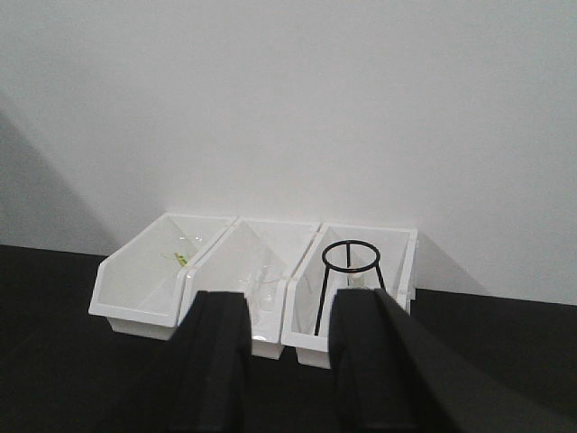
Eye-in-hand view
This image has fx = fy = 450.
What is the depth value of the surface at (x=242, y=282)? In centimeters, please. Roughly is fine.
I'd estimate 78 cm.

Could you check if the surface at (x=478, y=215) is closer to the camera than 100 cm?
yes

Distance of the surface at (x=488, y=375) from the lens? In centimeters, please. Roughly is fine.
It's about 58 cm away.

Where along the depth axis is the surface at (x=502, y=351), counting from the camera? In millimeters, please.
That's 613 mm.

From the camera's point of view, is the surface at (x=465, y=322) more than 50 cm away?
yes

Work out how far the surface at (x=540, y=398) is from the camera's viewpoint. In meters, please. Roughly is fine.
Approximately 0.54 m.

